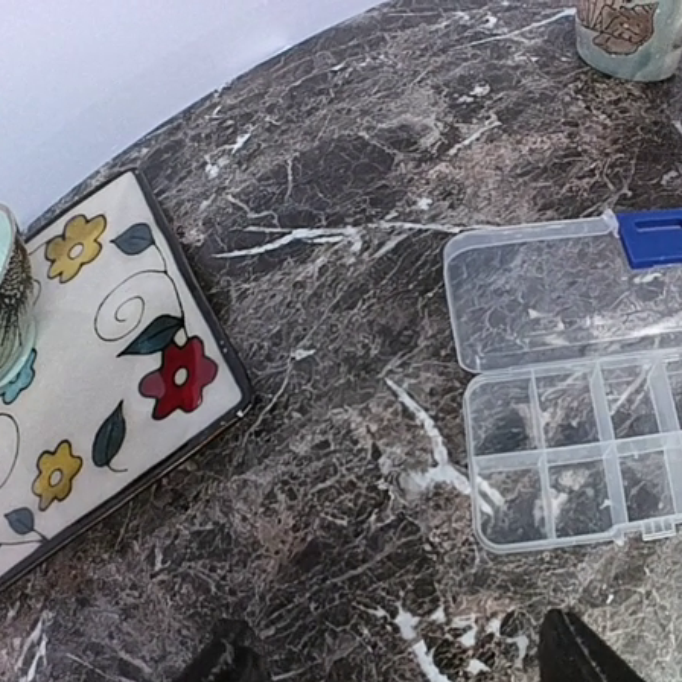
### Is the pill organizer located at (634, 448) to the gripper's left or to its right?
Right, no doubt.

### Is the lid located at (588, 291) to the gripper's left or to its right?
Right, no doubt.

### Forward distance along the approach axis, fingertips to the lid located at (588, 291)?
88 millimeters or so.

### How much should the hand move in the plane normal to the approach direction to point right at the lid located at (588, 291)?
You'd move 58 millimeters right and 46 millimeters up.

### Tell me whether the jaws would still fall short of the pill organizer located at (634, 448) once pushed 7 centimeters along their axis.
yes

